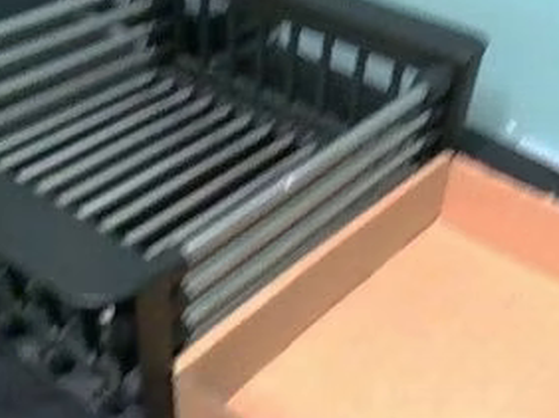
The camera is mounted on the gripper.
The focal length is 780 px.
**Question:** Tell me: the spot at x=104, y=323 or the spot at x=490, y=201, which is nearer the camera?
**Answer:** Closer: the spot at x=104, y=323

**Question:** Tell me the distance from the viewpoint to the spot at x=108, y=58. Report lengths in cm.
**Answer:** I'd estimate 48.5 centimeters.

**Question:** depth from camera for the spot at x=181, y=86
Report lengths in cm.
**Answer:** Estimated at 51.3 centimeters.

**Question:** What's the camera's distance to the spot at x=528, y=401 in cm?
**Answer:** It's about 32.5 centimeters away.

**Question:** Judging by depth only, is the spot at x=415, y=48 nearer to the viewer than the spot at x=20, y=339? Answer yes or no.
**Answer:** No.

